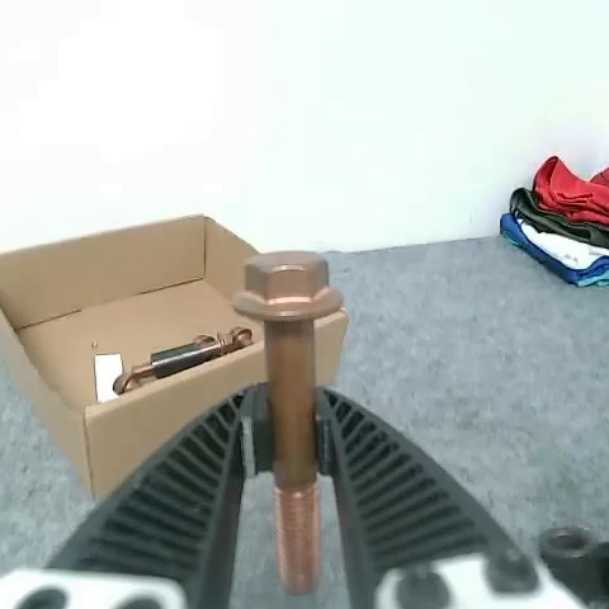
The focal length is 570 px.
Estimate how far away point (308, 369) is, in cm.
12.0
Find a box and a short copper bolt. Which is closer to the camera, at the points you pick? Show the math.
Box: pixel (135, 292), depth: about 46.0 cm
Short copper bolt: pixel (287, 292), depth: about 11.0 cm
Comparison: 11.0 < 46.0
Closer to the camera: short copper bolt
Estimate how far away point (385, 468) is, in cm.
9.8
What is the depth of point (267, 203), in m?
0.56
